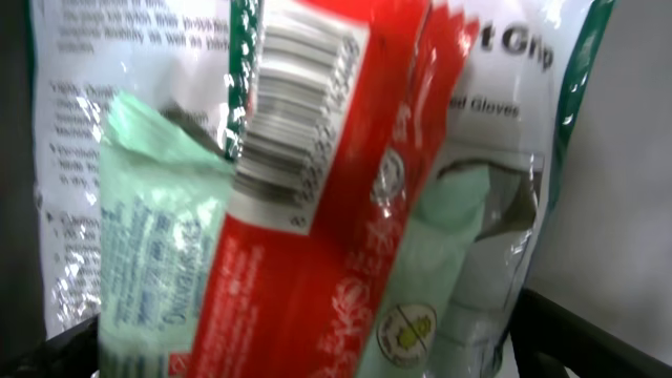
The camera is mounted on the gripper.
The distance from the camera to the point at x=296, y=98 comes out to 4.7 centimetres.
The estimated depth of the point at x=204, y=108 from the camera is 7.7 centimetres.
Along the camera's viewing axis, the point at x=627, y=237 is 9.0 centimetres out.
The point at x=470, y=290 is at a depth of 7.8 centimetres.
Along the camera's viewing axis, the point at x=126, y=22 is 7.5 centimetres out.
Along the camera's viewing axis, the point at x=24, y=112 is 8.2 centimetres out.
